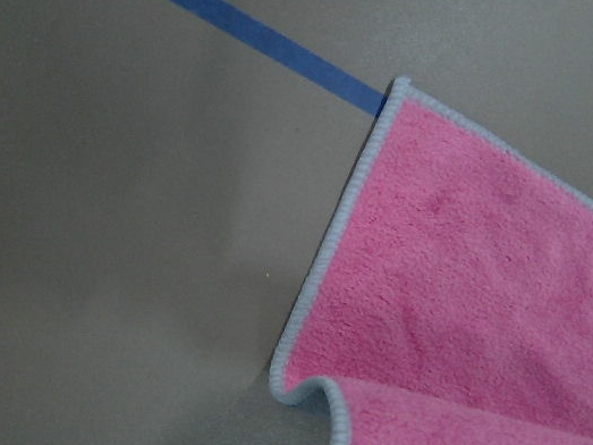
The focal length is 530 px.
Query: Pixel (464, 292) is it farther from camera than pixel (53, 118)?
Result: yes
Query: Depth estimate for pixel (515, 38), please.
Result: ~247 millimetres
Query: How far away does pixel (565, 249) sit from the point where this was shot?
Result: ~259 millimetres
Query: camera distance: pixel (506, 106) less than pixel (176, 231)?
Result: no
